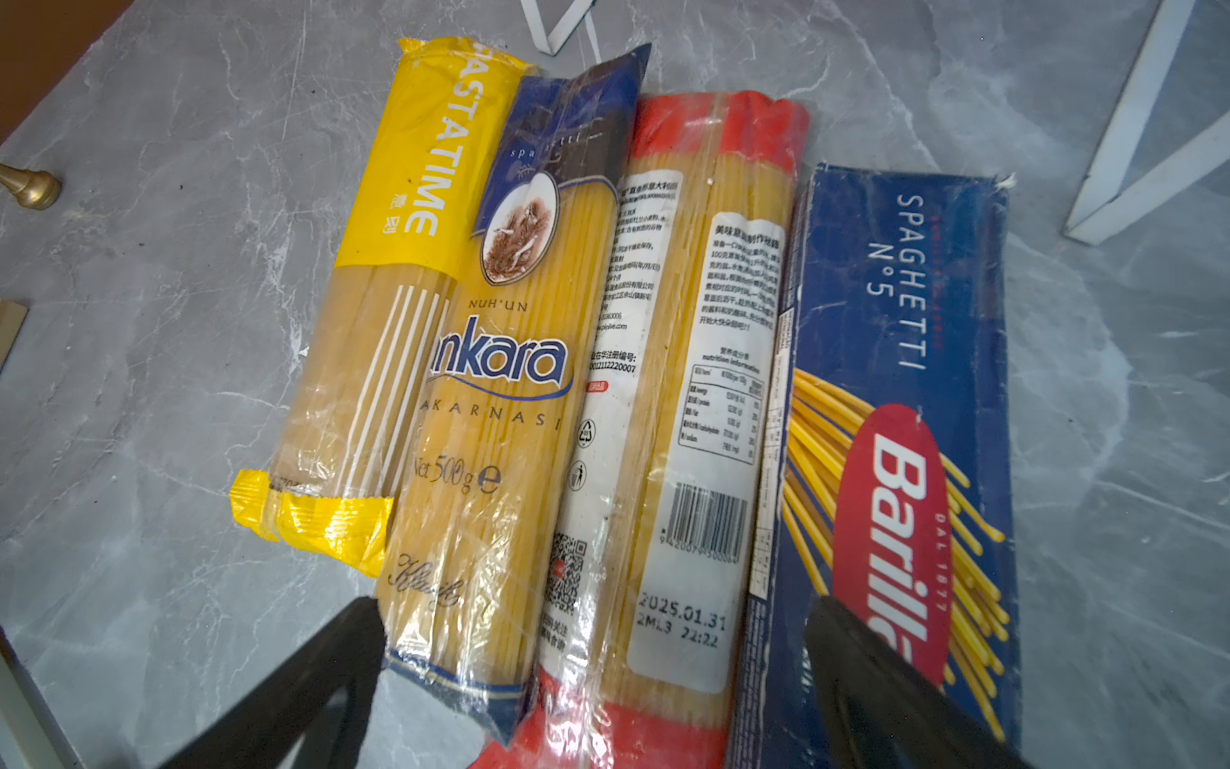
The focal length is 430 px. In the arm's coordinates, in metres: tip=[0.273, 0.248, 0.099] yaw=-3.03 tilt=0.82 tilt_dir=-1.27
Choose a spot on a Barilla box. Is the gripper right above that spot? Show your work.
Barilla box: at (886, 505)
Where the gripper would land: (627, 587)
Gap right in the image: about 0.080 m
Gap up in the image: about 0.023 m
Image right, in the arm's axes = (cos(yaw), sin(yaw)) = (cos(-3.03), sin(-3.03)) = (-0.994, -0.111)
Image up, in the arm's axes = (-sin(yaw), cos(yaw)) = (0.111, -0.994)
Move = gap right * image right + gap up * image up = 0.080 * (-0.994, -0.111) + 0.023 * (0.111, -0.994) = (-0.077, -0.032) m
New position = tip + move = (0.273, 0.248) + (-0.077, -0.032) = (0.196, 0.216) m
Distance to move = sqrt((-0.077)^2 + (-0.032)^2) = 0.083 m
Lined up (within 0.02 m)? 0.083 >= 0.02, so no
